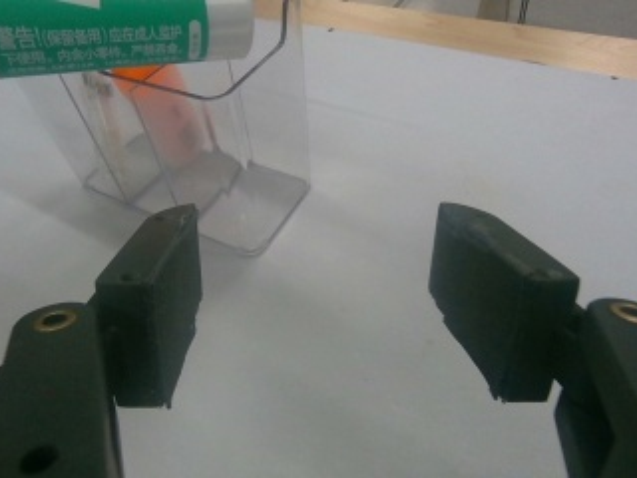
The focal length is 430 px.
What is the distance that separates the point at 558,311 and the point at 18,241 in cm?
24.7

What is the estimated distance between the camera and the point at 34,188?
0.807ft

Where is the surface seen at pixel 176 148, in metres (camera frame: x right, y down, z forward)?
(-0.057, -0.036, 0.168)

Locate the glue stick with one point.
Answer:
[94, 30]

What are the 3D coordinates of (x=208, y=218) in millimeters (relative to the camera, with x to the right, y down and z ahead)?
(-52, -10, 199)

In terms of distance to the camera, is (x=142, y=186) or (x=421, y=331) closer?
(x=421, y=331)

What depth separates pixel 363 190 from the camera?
0.770ft

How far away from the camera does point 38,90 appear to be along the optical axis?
188 mm

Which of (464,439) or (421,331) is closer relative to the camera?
(464,439)

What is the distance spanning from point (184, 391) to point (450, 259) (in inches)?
4.79

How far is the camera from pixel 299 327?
7.21 inches

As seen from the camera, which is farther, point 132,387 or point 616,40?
point 616,40

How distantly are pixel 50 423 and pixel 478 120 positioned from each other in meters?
0.27

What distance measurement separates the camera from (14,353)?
0.191ft

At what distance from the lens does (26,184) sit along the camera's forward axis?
249mm

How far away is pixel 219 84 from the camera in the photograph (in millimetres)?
200

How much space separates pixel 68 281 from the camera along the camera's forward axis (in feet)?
0.66

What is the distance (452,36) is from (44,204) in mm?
344

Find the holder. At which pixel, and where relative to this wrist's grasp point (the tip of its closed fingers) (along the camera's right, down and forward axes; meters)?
(253, 150), offset (-0.026, -0.041, 0.054)
